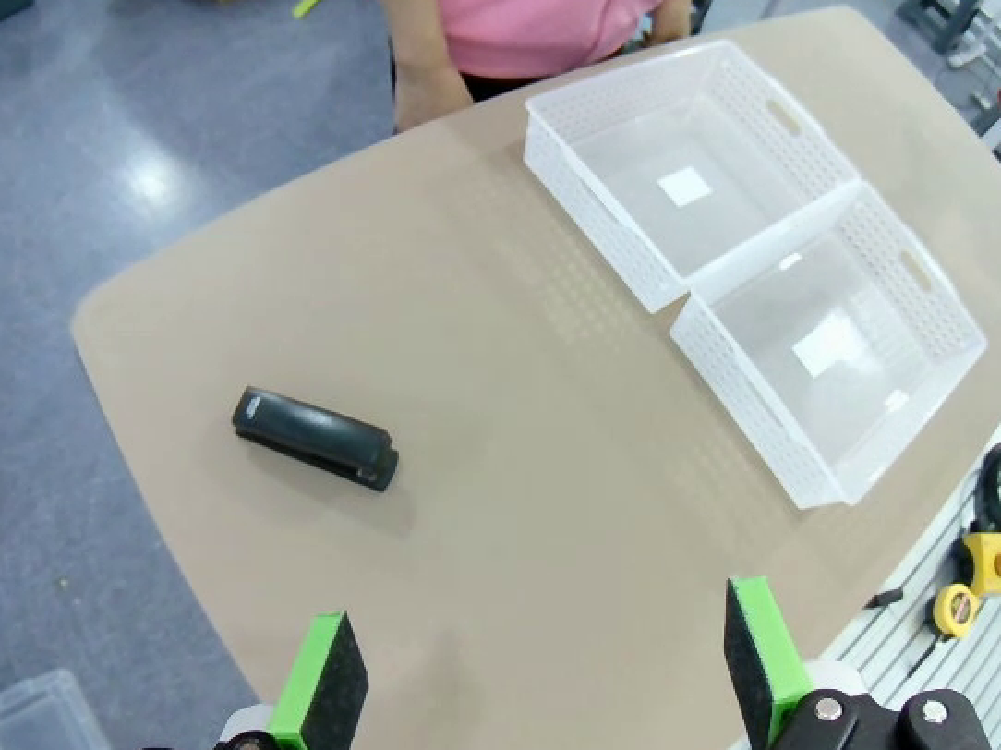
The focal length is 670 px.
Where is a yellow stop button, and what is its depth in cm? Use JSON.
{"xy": [987, 571], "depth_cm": 63.9}
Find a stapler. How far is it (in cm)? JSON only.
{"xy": [314, 436], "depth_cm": 43.4}
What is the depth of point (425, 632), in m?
0.456
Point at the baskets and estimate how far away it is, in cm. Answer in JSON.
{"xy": [765, 414], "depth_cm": 50.0}
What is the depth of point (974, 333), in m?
0.552
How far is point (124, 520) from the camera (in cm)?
128.1
